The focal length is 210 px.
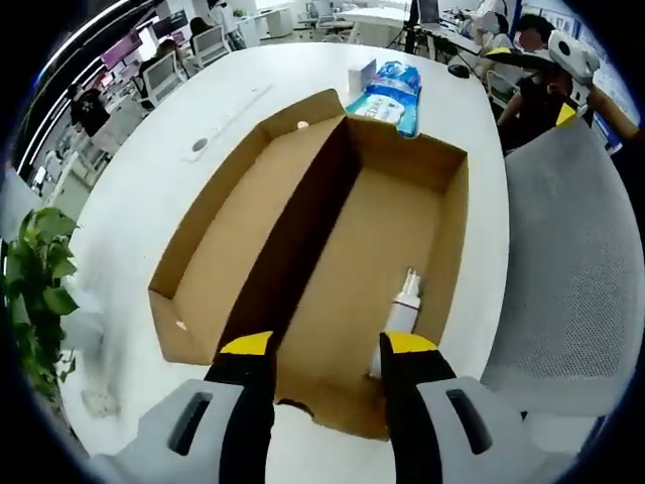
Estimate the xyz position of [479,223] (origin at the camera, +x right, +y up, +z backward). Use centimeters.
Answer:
(21.5, 2.4, -25.3)

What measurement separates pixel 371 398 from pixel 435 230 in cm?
21.5

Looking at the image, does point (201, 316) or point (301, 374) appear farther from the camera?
point (301, 374)

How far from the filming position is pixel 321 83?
0.412 meters

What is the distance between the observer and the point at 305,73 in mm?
446

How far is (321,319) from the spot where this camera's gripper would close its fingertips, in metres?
0.103

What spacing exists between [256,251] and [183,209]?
0.783 feet

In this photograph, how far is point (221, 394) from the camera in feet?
0.153

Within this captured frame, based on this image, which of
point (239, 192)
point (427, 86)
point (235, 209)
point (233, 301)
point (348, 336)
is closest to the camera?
point (233, 301)

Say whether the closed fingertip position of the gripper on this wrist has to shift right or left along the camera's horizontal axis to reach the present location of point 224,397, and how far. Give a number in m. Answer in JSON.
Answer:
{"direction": "left", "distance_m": 0.030}

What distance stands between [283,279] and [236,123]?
36.4 cm

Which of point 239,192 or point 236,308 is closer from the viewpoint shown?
point 236,308

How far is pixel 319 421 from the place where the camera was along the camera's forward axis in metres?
0.111

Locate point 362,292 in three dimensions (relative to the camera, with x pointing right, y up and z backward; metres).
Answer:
(0.036, -0.058, -0.230)

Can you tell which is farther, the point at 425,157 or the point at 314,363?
the point at 425,157

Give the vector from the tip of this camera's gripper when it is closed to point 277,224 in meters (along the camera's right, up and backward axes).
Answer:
(-0.041, 0.064, -0.048)

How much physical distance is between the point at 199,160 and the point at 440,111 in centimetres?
51.1

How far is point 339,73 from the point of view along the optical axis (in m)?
0.433

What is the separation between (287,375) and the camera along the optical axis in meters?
0.190

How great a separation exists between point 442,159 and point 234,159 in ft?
0.926

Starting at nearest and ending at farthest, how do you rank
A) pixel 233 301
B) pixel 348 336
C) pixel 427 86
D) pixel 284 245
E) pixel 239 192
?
pixel 233 301 → pixel 284 245 → pixel 348 336 → pixel 239 192 → pixel 427 86

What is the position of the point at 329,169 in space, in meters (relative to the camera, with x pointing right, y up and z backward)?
(-0.001, 0.078, -0.227)

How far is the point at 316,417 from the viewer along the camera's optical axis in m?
0.115

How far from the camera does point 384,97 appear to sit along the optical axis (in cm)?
32.1

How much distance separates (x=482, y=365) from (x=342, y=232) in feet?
0.838

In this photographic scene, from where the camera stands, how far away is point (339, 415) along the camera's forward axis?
0.126 metres

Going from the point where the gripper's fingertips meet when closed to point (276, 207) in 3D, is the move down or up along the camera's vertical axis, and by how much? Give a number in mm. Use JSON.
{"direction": "up", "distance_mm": 79}
